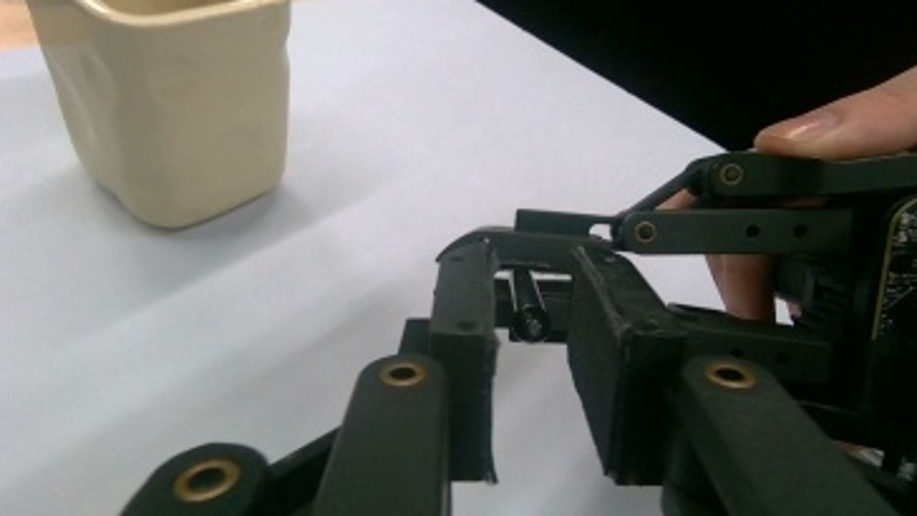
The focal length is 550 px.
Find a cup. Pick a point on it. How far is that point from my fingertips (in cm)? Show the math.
Where the fingertips would meet: at (522, 320), depth ≈ 11.4 cm
Cup: at (162, 51), depth ≈ 19.8 cm
Forward = object depth - fingertip depth = 19.8 - 11.4 = 8.4 cm
Right of the fingertips ≈ -12.4 cm
Down from the fingertips ≈ -9.3 cm
Straight-line distance = √(forward² + right² + down²) = √(8.4² + (-12.4)² + (-9.3)²) = 17.6 cm
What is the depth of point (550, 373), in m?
0.27
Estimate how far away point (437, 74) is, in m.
0.44
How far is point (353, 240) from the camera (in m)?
0.30
